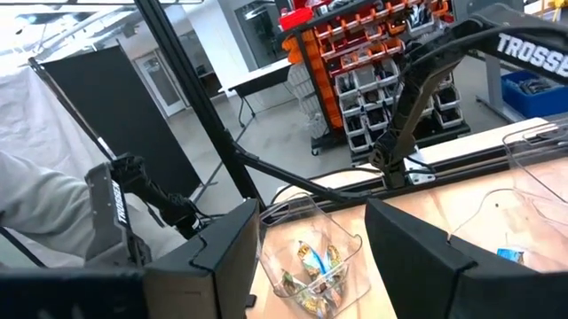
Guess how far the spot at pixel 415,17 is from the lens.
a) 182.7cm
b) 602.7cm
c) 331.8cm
a
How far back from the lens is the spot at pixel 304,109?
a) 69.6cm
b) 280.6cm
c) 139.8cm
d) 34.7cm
b
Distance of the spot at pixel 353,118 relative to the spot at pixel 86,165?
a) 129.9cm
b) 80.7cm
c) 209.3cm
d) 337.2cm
c
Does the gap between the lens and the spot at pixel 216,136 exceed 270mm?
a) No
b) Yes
b
